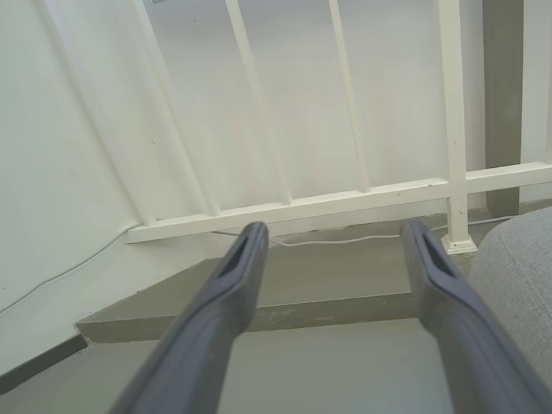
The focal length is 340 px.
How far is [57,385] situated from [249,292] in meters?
1.04

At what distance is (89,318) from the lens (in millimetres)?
969

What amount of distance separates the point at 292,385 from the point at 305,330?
0.14 meters

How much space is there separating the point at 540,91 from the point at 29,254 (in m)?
1.29

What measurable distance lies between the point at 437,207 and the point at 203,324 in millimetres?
983

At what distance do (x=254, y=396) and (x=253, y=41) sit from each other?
773 mm

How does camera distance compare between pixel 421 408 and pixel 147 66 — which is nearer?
pixel 421 408

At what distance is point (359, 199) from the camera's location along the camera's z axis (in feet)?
2.49

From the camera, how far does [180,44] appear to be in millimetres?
869

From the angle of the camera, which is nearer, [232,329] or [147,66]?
[232,329]

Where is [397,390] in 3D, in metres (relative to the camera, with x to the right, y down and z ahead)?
(0.215, 0.328, 0.578)

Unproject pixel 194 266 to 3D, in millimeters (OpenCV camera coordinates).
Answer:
(-246, 184, 1086)

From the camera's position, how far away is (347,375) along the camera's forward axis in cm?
64.1

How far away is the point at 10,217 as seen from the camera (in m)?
0.84

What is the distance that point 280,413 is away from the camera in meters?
0.62

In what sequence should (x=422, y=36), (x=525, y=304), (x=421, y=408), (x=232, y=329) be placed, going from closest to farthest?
(x=232, y=329)
(x=525, y=304)
(x=421, y=408)
(x=422, y=36)

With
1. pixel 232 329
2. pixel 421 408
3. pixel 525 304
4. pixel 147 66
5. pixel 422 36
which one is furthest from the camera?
pixel 147 66

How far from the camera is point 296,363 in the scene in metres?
0.71

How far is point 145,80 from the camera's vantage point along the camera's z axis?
0.90 metres

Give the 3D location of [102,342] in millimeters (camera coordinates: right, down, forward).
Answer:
(-464, 367, 978)

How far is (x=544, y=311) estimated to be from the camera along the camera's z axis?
0.28m

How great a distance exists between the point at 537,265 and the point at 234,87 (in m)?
0.77

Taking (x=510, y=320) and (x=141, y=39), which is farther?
(x=141, y=39)
